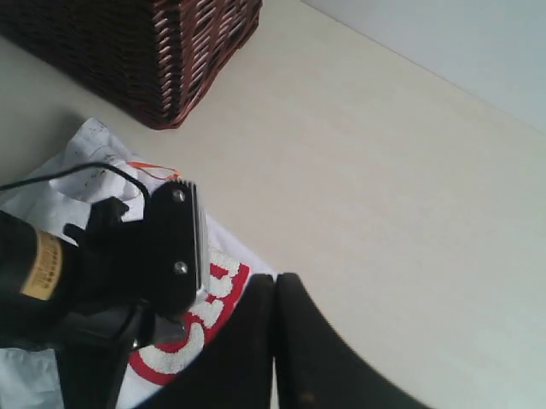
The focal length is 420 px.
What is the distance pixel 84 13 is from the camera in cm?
36.1

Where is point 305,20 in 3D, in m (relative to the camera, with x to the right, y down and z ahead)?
(0.049, -0.242, 0.609)

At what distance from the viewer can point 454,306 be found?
0.500 m

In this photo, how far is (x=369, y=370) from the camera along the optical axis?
7.2 centimetres

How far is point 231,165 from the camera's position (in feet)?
1.669

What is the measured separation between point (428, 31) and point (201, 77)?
0.309m

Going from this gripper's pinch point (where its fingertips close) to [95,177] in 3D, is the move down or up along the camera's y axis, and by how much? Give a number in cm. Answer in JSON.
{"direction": "up", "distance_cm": 4.5}

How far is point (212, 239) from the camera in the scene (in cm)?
45.9

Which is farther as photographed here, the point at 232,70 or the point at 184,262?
the point at 232,70

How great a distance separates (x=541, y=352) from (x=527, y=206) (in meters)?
0.185

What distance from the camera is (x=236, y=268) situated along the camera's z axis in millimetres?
439

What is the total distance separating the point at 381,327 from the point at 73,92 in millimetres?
448

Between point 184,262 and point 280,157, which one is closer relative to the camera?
point 184,262

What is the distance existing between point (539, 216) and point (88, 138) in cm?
57.8

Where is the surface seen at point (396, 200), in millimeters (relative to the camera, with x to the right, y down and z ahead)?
(158, 15, 535)

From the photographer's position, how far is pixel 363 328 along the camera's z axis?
47.1cm

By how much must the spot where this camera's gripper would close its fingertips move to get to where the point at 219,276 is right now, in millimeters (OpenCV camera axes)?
(-55, 56, 310)

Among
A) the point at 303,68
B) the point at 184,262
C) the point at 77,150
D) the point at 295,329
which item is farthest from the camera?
the point at 303,68

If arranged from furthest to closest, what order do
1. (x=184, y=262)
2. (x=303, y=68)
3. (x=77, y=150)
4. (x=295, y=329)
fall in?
(x=303, y=68)
(x=77, y=150)
(x=184, y=262)
(x=295, y=329)

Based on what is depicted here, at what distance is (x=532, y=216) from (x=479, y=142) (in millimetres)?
119

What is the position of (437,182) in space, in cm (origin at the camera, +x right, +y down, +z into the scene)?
(21.7, -0.8, 55.6)

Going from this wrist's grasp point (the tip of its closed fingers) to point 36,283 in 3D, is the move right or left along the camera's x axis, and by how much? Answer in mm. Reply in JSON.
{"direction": "left", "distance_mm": 112}

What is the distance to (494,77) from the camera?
57.3cm

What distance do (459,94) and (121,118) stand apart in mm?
467

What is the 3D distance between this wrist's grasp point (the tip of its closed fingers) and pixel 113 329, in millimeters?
135

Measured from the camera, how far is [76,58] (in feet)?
1.473

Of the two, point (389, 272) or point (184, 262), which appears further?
point (389, 272)
